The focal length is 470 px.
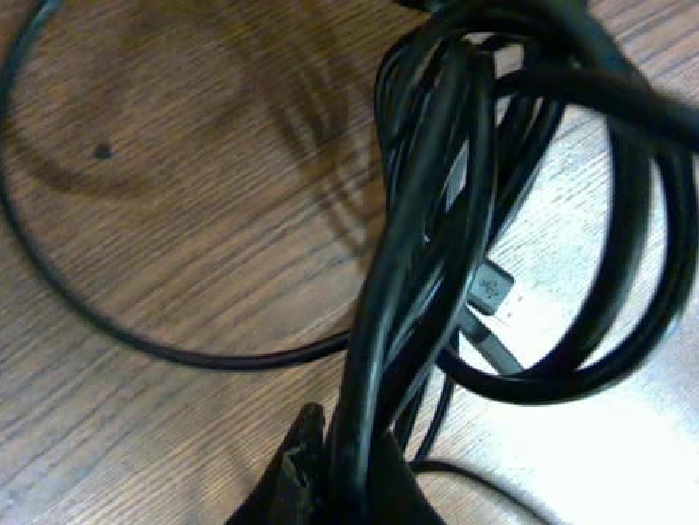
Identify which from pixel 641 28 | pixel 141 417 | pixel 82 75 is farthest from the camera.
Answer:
pixel 641 28

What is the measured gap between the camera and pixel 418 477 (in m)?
0.180

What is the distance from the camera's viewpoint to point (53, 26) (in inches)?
4.15

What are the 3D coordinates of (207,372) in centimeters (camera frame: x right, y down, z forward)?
(-4.1, 3.2, 13.8)

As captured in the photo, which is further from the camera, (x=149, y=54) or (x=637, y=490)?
(x=637, y=490)

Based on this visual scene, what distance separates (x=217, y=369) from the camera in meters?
0.139

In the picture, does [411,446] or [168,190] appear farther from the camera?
[411,446]

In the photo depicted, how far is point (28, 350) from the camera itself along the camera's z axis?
118 mm

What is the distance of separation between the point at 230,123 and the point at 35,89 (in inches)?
1.73

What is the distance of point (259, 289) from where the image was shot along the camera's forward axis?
13.8 centimetres

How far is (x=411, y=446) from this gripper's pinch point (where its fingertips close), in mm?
91

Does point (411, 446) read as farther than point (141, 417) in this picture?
Yes

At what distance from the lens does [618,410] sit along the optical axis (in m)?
0.221

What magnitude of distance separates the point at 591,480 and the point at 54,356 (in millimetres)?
234

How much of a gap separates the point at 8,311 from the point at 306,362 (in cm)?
8.0

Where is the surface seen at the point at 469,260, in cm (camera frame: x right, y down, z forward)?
(1.9, 0.0, 7.7)

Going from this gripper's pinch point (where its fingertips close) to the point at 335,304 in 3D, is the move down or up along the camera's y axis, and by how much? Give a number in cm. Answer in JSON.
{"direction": "up", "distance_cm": 2.1}

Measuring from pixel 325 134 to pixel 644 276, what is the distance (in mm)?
160

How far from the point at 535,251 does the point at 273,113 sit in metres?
0.110

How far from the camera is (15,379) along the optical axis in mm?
118

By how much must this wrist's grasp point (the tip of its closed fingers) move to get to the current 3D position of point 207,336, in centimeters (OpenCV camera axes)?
(-4.0, -1.3, 4.0)

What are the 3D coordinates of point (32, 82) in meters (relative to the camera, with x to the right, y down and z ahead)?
(-0.071, -0.041, 0.106)

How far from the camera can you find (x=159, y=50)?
0.376 feet

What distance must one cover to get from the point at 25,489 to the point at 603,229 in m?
0.213

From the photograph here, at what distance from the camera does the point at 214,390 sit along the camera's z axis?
0.458 ft

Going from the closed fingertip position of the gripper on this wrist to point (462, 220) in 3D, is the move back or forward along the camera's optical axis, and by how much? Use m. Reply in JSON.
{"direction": "back", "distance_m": 0.019}

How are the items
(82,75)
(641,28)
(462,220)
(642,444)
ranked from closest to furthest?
1. (462,220)
2. (82,75)
3. (641,28)
4. (642,444)
